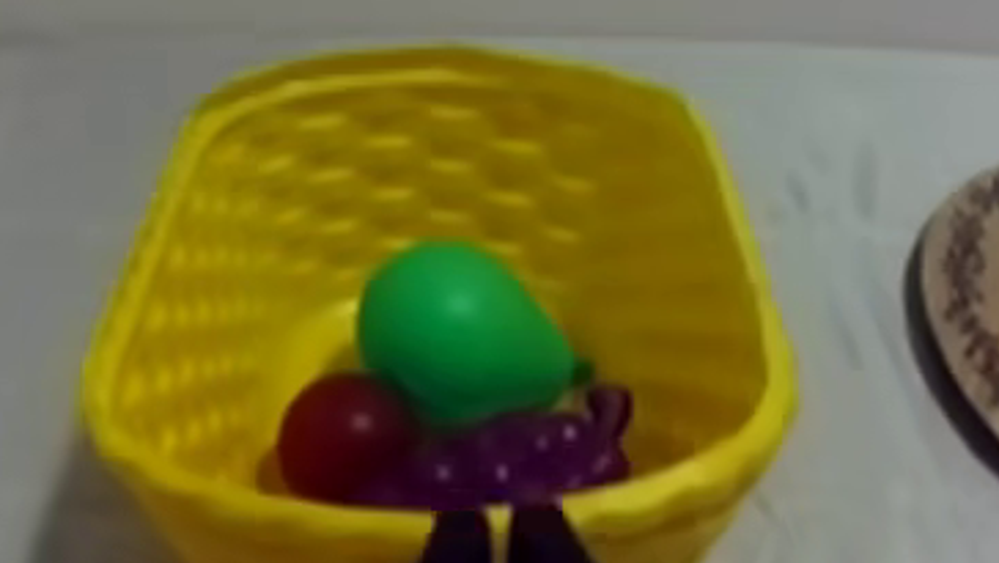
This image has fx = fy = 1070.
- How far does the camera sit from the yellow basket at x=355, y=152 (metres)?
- 0.399 m
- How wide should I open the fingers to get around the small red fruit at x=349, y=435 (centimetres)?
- 4.5 cm
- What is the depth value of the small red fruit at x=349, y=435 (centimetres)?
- 32.3 cm
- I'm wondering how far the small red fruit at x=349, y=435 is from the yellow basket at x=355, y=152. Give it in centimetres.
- 12.2 cm
